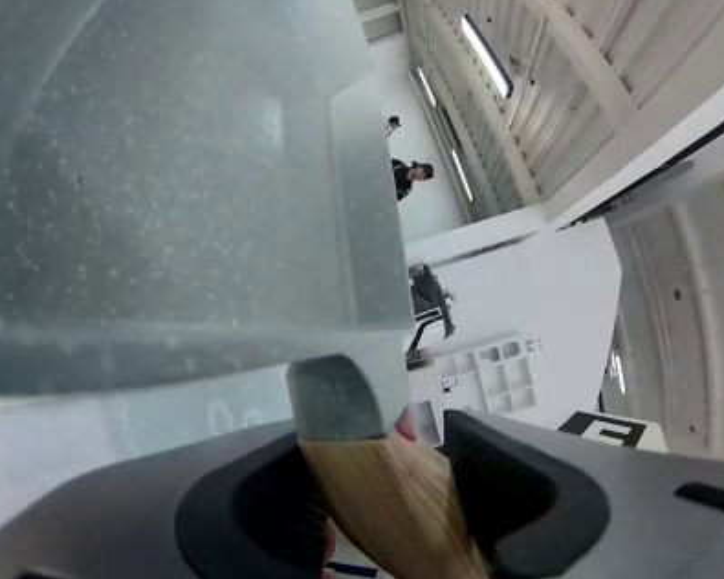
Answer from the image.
Please tell me the depth of the spot at x=624, y=332 as seen from the camera. Report lengths in meters. -> 5.35 m.
Say the depth of the spot at x=528, y=145. Report lengths in meters. -> 2.70 m.
Report the depth value at the spot at x=583, y=295. Report lengths in meters. -> 3.08 m.
Distance, the spot at x=488, y=382 to the spot at x=519, y=279? Report lengths in meters. -> 1.41 m.
I want to know how far the spot at x=640, y=394 is from the camera. Report lengths in meters. -> 4.89 m.
I need the actual distance from the spot at x=640, y=394 to the spot at x=624, y=332, not the on-screen one. Report lengths in meters. -> 1.77 m.
Q: distance between the spot at x=528, y=145 and the spot at x=581, y=371? Report lengths in meters. -> 3.07 m.
What's the distance from my viewpoint to the spot at x=519, y=279? Report lengths in meters. -> 3.29 m.
